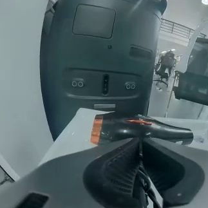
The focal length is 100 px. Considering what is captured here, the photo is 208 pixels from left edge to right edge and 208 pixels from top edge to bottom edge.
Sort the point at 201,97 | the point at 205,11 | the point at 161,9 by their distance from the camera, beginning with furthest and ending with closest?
the point at 205,11 → the point at 201,97 → the point at 161,9

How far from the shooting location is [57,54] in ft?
1.234

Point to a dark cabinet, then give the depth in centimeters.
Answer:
(101, 47), 35.8 centimeters

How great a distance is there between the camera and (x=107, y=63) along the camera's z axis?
38.7 centimetres

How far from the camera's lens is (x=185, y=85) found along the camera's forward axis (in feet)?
2.221

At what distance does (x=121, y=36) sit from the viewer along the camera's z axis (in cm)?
33.7

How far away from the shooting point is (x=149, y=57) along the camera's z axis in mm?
394

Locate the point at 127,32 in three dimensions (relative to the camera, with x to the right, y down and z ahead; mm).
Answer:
(76, -293, 329)

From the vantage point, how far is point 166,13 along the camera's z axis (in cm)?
359.6

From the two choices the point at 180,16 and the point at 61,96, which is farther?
the point at 180,16

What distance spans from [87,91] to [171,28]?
6.838 m

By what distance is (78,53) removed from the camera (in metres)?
0.369

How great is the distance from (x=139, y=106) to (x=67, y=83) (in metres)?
0.364

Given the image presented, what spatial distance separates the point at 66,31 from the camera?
0.334m

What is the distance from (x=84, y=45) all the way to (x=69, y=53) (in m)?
0.069

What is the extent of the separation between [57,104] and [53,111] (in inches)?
1.64

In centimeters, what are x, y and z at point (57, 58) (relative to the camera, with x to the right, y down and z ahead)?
(-20.1, -17.3, 38.3)

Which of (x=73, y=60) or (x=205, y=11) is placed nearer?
(x=73, y=60)
